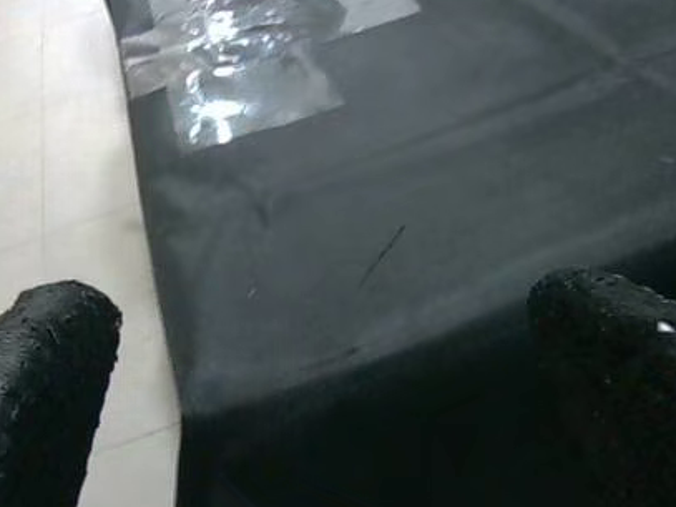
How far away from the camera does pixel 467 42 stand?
0.27 metres

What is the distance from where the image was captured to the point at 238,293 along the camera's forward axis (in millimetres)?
204

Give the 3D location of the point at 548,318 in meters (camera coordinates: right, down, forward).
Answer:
(0.029, 0.009, 0.096)

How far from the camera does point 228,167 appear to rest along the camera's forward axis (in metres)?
0.24

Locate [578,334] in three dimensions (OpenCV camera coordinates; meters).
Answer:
(0.030, 0.010, 0.088)

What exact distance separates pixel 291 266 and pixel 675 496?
145 mm

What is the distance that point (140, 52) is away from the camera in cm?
31.9

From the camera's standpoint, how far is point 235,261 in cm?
21.3

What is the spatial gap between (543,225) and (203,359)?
0.10 metres

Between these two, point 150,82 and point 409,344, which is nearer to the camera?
point 409,344

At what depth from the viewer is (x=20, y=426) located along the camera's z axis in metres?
0.07

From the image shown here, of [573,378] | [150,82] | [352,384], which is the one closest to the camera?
[573,378]

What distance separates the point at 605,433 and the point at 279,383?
0.11 m

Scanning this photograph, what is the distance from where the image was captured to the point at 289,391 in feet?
0.58

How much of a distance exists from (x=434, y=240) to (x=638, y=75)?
0.318 feet

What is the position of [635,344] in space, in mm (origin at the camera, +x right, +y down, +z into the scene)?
(33, 10, 80)

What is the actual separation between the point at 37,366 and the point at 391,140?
0.18 meters

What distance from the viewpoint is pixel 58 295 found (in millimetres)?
89

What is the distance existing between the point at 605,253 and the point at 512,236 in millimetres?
24

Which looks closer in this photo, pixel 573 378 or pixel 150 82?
pixel 573 378

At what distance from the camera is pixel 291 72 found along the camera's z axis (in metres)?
0.28

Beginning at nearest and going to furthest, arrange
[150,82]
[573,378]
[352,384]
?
[573,378] < [352,384] < [150,82]

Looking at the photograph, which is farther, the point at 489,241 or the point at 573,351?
the point at 489,241
